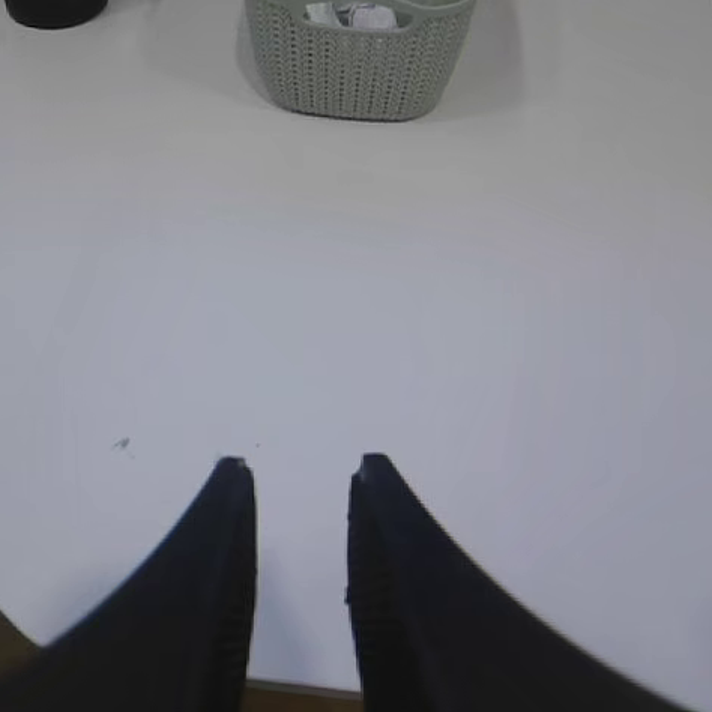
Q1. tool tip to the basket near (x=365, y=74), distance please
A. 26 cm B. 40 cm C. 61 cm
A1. B

